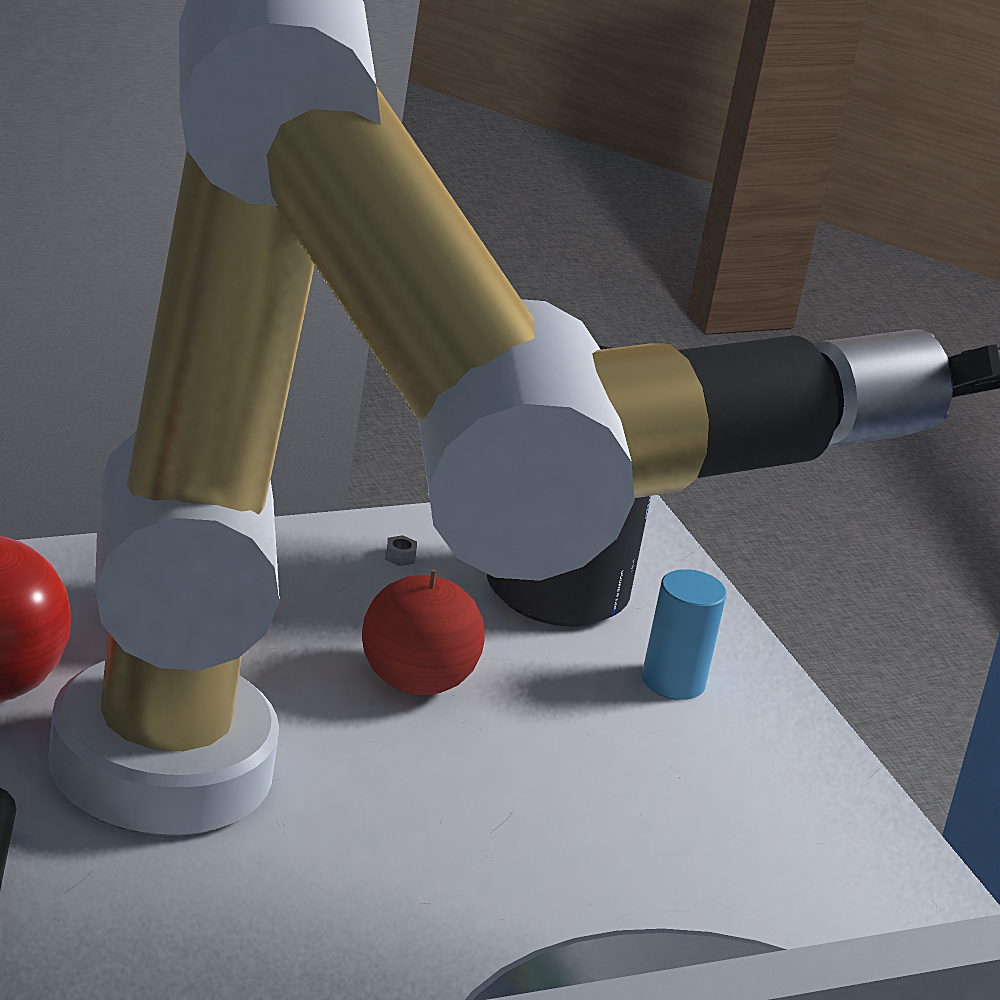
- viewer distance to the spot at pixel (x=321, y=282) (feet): 10
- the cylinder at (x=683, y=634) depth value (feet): 5
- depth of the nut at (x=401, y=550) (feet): 5
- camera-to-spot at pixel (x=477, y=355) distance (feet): 4
